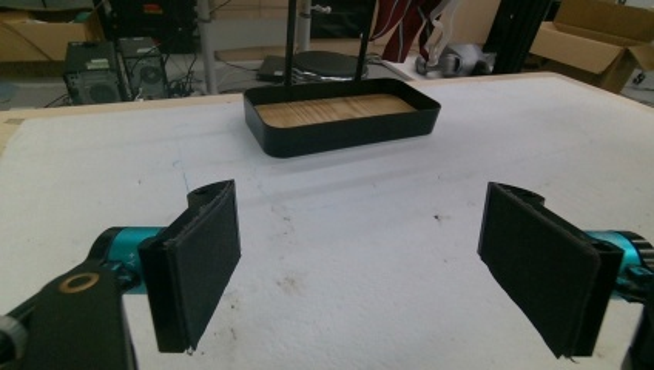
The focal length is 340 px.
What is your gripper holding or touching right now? Nothing
distance camera the tray at column 340, row 137
In mm, please. 318 millimeters
Checking: how far is the surface at column 346, row 165 from my camera right now, in mm? 305 millimeters
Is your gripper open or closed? My gripper is open, with a wide gap between its two black pads.
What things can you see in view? I can see my two black gripper pads, a white-topped table, a black tray with a wood-look base, cardboard boxes, and some dark electronic equipment and cables in the background.
Estimate the distance that separates the tray at column 340, row 137 and the surface at column 576, row 191. In mm, please. 224 millimeters
